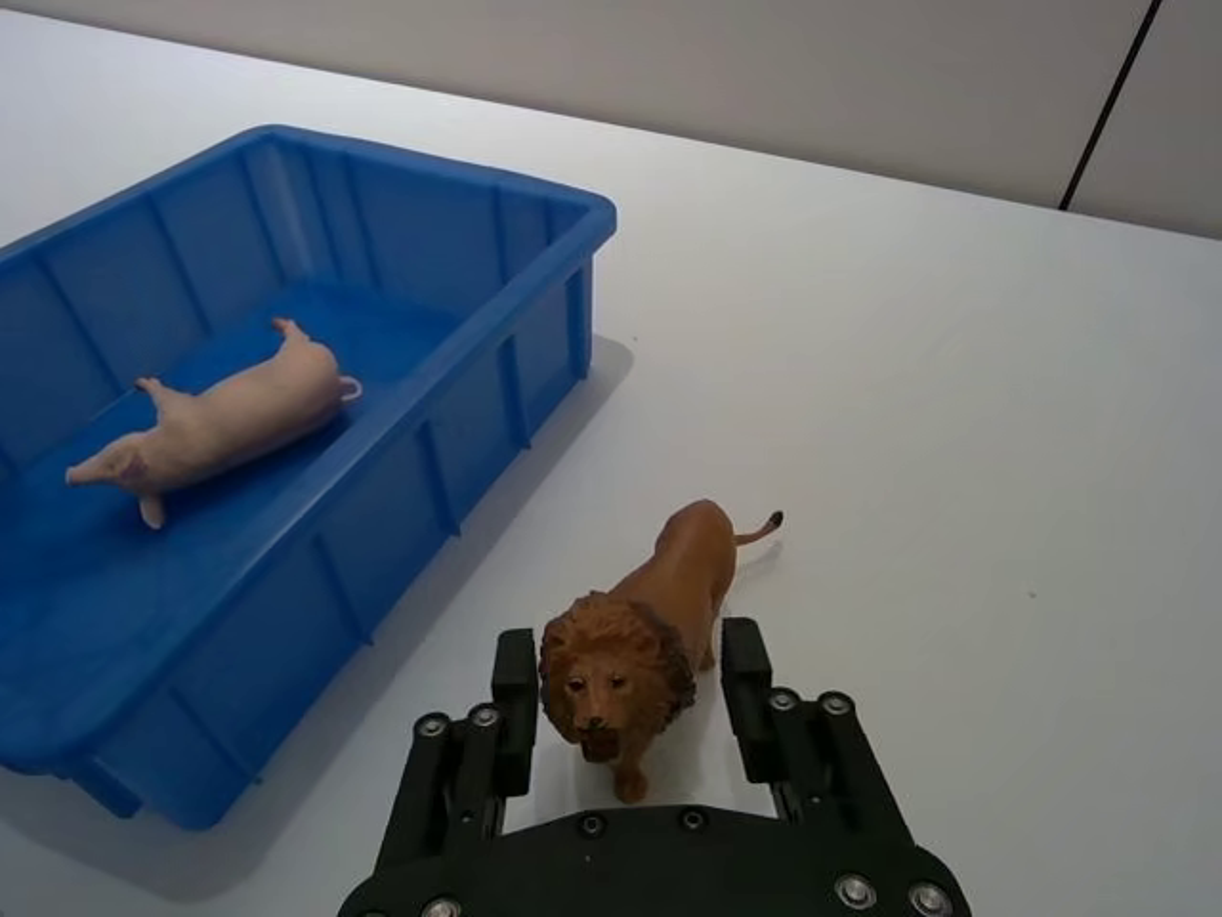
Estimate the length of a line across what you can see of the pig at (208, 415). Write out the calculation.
Actual span ≈ 8.7 cm
Endpoints: (101, 484), (322, 344)
Apparent span = √((322 − 101)² + (484 − 344)²) = 262 px
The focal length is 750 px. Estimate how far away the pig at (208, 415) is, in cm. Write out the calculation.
Distance = focal length × actual span ÷ apparent span = 750 × 8.7 ÷ 262 = 24.9 cm
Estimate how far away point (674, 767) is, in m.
0.202
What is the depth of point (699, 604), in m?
0.183
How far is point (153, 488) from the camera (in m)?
0.251
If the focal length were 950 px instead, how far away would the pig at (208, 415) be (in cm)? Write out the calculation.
Distance = focal length × actual span ÷ apparent span = 950 × 8.7 ÷ 262 = 31.5 cm
